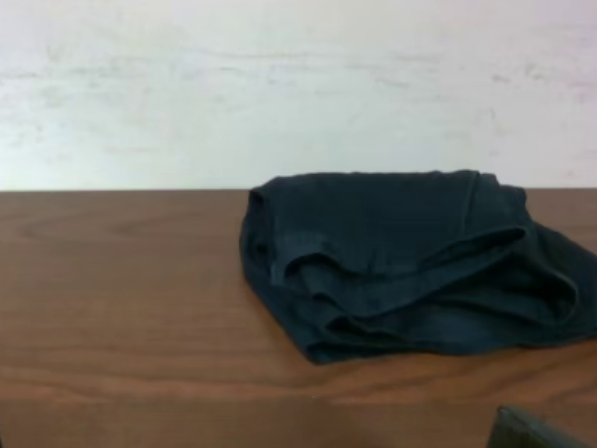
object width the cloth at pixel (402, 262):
285 millimetres
